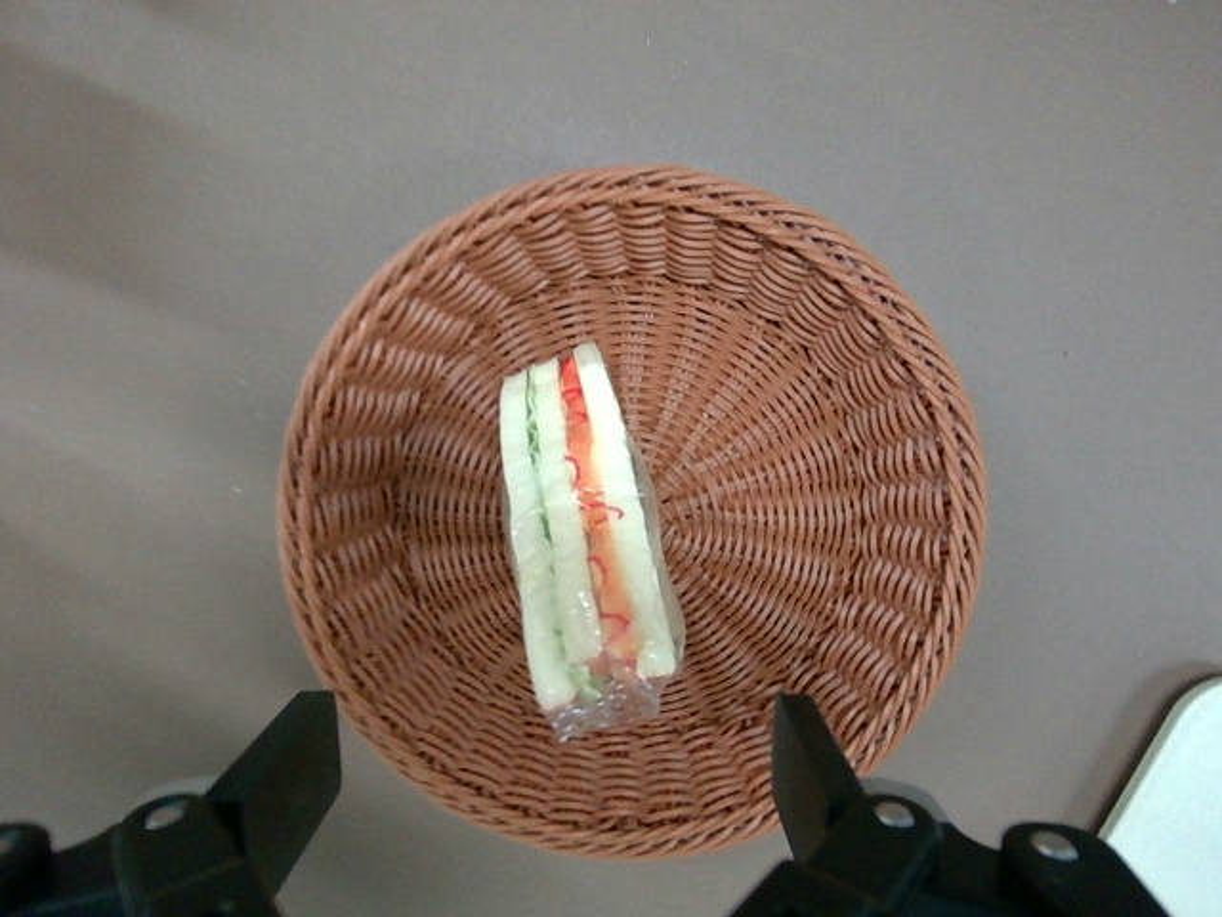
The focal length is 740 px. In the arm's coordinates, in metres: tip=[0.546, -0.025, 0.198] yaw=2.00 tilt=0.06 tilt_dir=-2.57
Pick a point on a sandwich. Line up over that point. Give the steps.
Sandwich: at (583, 545)
Where the gripper would land: (580, 601)
Gap right in the picture ≈ 0.000 m
Gap up in the picture ≈ 0.015 m
Picture right, in the arm's axes = (cos(yaw), sin(yaw)) = (cos(2.00), sin(2.00)) = (-0.416, 0.909)
Picture up, in the arm's axes = (-sin(yaw), cos(yaw)) = (-0.909, -0.416)
Move = gap right · picture right + gap up · picture up = 0.000 · (-0.416, 0.909) + 0.015 · (-0.909, -0.416) = (-0.014, -0.006) m
Target = tip + move = (0.546, -0.025) + (-0.014, -0.006) = (0.532, -0.031) m
Distance to move = √((-0.014)² + (-0.006)²) = 0.015 m
Lined up before moving (within 0.02 m)? 0.015 < 0.02, so yes
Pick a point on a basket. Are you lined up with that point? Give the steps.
Basket: at (821, 478)
Where the gripper would land: (580, 601)
Gap right in the picture ≈ 0.106 m
Gap up in the picture ≈ 0.029 m
Picture right, in the arm's axes = (cos(yaw), sin(yaw)) = (cos(2.00), sin(2.00)) = (-0.416, 0.909)
Picture up, in the arm's axes = (-sin(yaw), cos(yaw)) = (-0.909, -0.416)
Move = gap right · picture right + gap up · picture up = 0.106 · (-0.416, 0.909) + 0.029 · (-0.909, -0.416) = (-0.070, 0.084) m
Target = tip + move = (0.546, -0.025) + (-0.070, 0.084) = (0.476, 0.059) m
Distance to move = √((-0.070)² + 0.084²) = 0.109 m
Lined up (within 0.02 m)? 0.109 ≥ 0.02, so no
